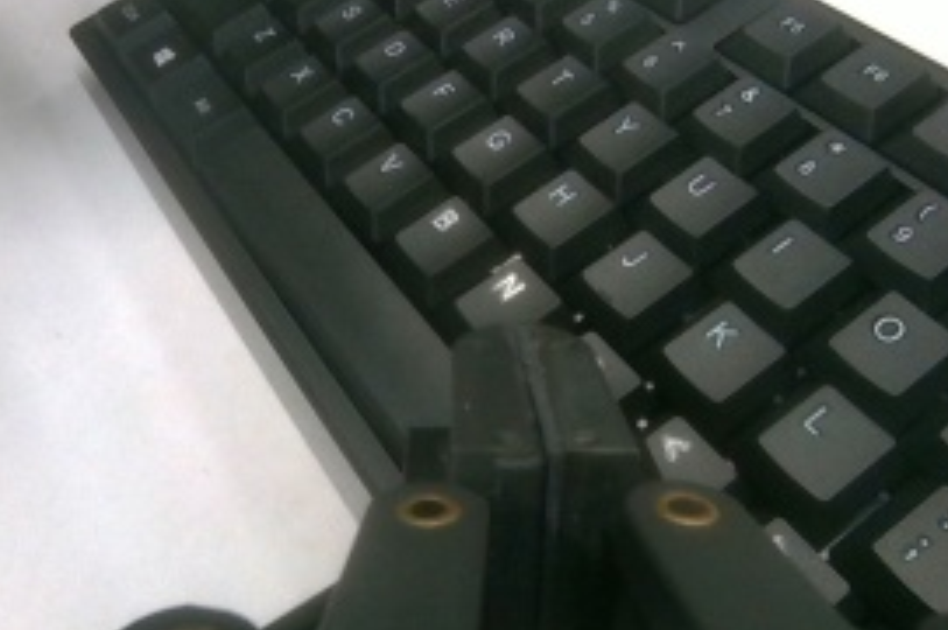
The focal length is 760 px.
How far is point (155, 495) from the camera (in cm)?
13.9
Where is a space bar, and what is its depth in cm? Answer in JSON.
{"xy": [383, 351], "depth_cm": 12.5}
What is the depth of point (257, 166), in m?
0.153
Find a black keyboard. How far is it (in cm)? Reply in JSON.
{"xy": [512, 117], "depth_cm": 14.7}
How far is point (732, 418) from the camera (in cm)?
10.7
